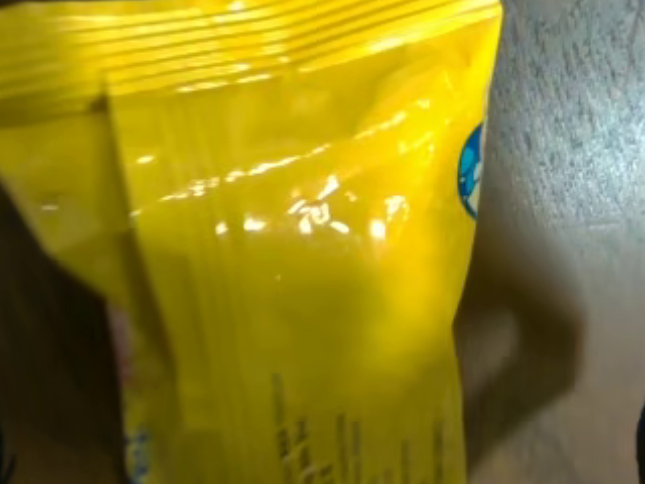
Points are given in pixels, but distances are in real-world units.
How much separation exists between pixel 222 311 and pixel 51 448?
0.207 feet

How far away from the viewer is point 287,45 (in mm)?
72

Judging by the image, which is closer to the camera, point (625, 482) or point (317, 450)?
point (317, 450)

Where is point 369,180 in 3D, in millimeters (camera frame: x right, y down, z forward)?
(5, -7, 71)

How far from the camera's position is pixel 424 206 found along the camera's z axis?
7.3 centimetres

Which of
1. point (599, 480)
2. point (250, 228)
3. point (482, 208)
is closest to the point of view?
point (250, 228)

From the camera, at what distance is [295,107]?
0.071m

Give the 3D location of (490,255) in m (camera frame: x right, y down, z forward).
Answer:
(0.026, 0.002, 0.102)

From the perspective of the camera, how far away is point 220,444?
8.0 centimetres

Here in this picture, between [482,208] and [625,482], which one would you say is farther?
[625,482]

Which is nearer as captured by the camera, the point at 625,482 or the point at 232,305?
the point at 232,305

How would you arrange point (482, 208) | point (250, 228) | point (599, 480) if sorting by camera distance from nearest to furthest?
point (250, 228) → point (482, 208) → point (599, 480)

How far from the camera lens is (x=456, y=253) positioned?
0.251ft

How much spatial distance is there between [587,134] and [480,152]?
2.7 cm

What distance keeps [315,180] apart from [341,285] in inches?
0.47

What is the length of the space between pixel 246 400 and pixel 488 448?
0.188ft

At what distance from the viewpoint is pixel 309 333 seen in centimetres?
7.4

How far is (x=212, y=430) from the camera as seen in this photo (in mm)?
79

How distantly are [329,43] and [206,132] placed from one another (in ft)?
0.056

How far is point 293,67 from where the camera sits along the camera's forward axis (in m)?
0.072

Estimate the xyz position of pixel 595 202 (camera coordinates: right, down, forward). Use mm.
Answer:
(41, -6, 99)

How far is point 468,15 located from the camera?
7.3 cm
